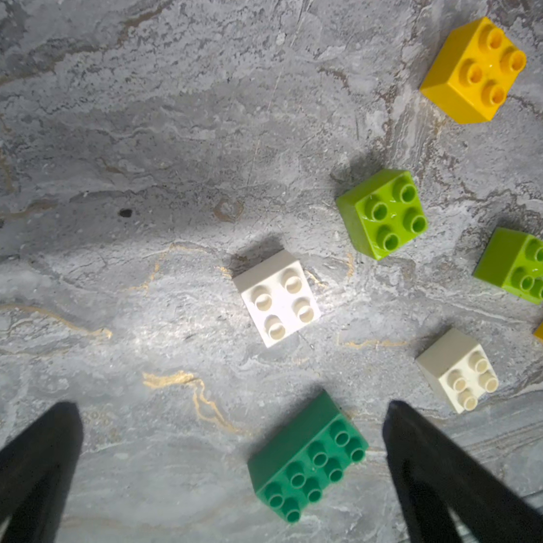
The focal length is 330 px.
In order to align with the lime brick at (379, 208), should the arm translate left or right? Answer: Right
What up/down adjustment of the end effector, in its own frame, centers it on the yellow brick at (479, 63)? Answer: Up 89 mm
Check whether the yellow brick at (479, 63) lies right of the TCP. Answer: Yes
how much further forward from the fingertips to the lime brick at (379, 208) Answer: 84 mm
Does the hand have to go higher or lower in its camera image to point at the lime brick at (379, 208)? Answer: Up
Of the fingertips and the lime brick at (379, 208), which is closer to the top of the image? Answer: The lime brick at (379, 208)
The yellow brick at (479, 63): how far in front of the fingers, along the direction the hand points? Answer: 106 mm
